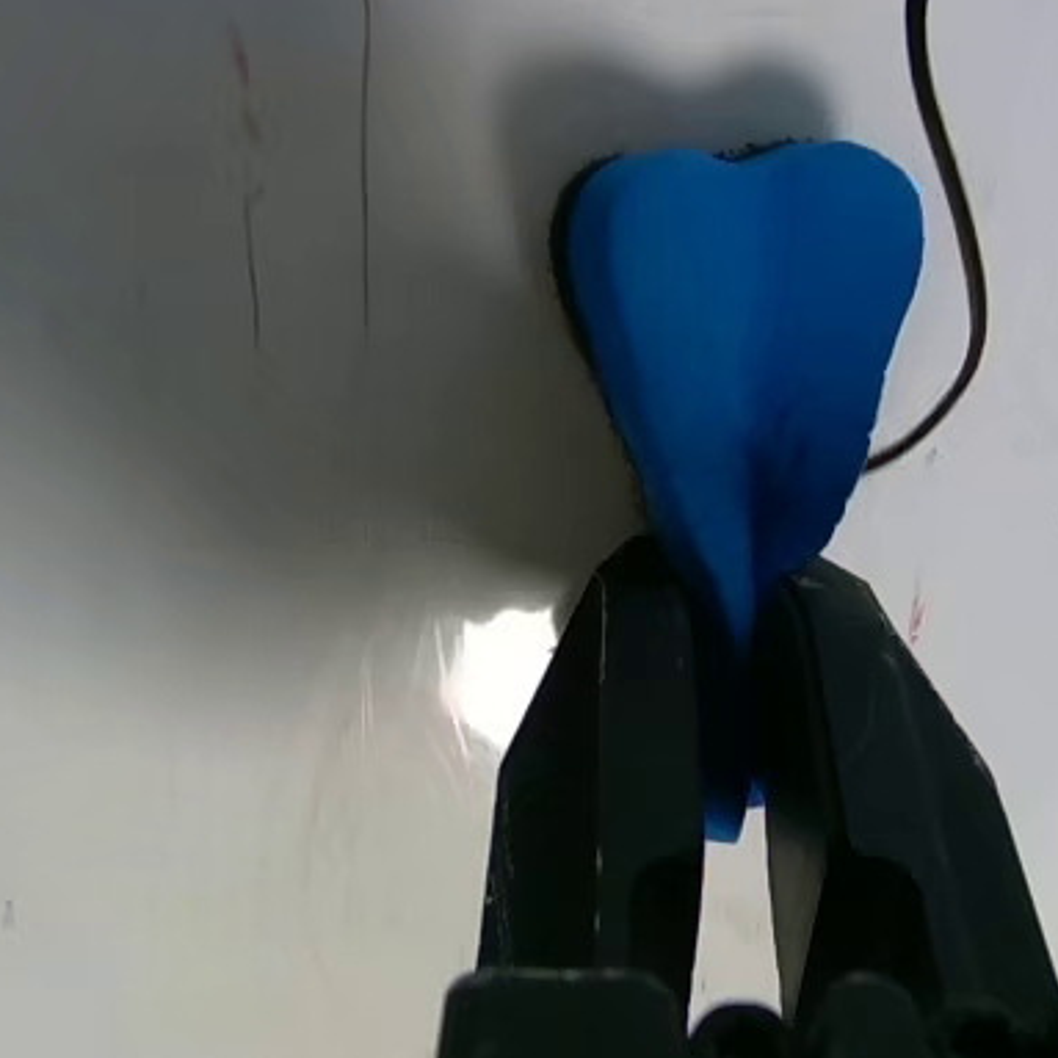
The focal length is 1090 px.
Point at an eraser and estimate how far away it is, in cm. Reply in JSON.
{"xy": [744, 341], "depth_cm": 10.7}
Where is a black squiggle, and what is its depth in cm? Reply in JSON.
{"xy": [976, 288], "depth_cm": 13.6}
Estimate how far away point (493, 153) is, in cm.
10.7
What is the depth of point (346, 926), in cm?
13.7
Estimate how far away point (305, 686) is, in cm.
12.3
